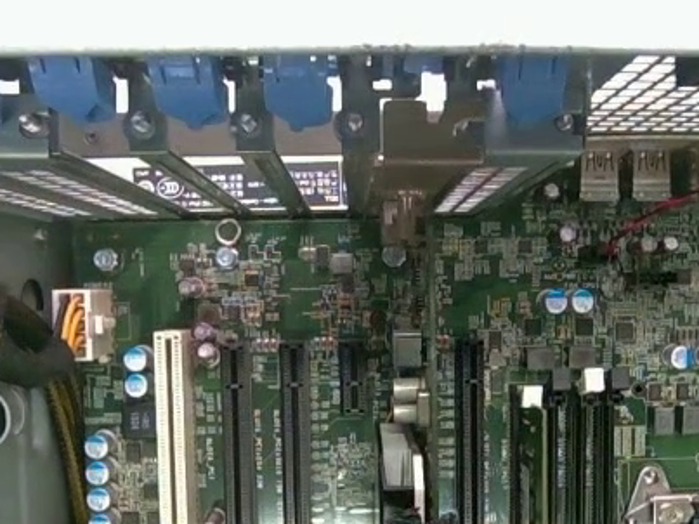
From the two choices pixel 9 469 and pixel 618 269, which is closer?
pixel 9 469

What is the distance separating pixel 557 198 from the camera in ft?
0.78

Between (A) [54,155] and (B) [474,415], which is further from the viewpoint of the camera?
(B) [474,415]

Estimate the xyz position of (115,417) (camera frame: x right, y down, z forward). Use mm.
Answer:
(-81, 54, 238)

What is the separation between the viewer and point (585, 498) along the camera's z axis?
23.5 centimetres

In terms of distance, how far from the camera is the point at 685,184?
0.23 metres

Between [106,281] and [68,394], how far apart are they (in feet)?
0.13

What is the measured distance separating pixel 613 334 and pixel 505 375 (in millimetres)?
42

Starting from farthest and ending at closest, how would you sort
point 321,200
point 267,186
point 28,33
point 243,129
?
point 321,200
point 267,186
point 243,129
point 28,33

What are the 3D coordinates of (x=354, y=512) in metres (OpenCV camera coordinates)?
(0.002, 0.089, 0.237)

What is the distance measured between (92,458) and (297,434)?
7.0 centimetres

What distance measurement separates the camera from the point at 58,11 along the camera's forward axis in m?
0.09

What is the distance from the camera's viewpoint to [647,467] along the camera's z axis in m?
0.23

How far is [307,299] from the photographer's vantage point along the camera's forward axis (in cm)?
24.1

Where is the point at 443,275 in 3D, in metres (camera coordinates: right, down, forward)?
(0.033, 0.005, 0.241)

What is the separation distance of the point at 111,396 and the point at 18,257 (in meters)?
0.06

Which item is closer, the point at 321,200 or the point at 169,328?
the point at 321,200

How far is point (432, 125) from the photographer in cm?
13.3

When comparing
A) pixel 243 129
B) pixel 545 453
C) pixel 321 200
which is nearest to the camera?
pixel 243 129

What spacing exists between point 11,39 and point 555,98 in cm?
8.5

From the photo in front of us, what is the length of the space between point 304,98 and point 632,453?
0.18 metres

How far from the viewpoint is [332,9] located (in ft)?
0.30

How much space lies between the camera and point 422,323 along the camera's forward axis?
0.24 metres
